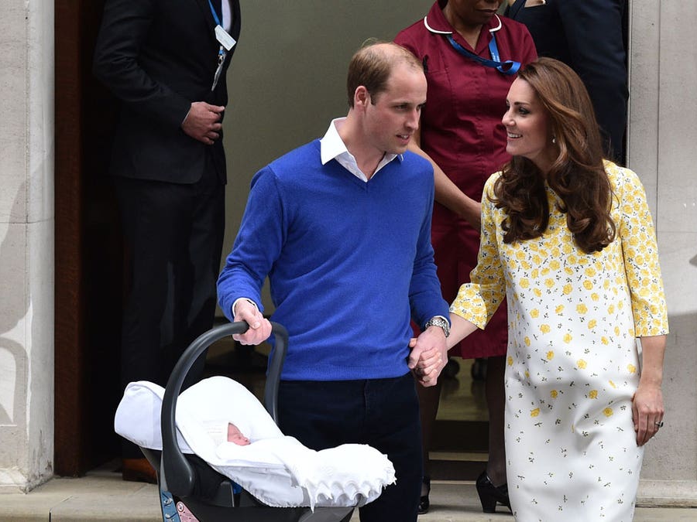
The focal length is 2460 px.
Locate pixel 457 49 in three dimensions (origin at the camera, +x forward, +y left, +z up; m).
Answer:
(8.91, -0.39, 0.77)

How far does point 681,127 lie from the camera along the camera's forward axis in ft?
32.0

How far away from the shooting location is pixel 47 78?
10150 mm

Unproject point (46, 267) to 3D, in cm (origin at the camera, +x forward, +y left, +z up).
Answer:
(1022, 126, -3)

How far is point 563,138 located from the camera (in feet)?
21.1

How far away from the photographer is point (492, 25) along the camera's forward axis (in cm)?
910

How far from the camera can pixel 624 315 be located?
6.41 m

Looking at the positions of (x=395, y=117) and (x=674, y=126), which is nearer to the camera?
(x=395, y=117)

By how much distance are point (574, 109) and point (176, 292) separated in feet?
13.1

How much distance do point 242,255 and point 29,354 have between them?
406 centimetres

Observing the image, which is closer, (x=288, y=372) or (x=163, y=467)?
(x=163, y=467)

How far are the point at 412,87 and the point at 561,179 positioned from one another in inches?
24.7

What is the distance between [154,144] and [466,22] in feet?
5.29

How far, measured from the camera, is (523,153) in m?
6.58

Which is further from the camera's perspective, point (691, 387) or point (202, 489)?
point (691, 387)

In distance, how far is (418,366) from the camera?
6191 millimetres

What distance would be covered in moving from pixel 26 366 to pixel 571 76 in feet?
13.2

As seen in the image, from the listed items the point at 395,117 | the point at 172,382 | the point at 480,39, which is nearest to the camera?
the point at 172,382

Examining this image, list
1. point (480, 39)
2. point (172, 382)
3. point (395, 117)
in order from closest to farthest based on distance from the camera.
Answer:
point (172, 382), point (395, 117), point (480, 39)

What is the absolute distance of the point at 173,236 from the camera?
33.1ft

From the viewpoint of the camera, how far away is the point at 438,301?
21.7 ft

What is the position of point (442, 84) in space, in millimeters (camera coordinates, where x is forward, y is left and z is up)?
(8843, -339, 636)

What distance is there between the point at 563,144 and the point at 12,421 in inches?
163
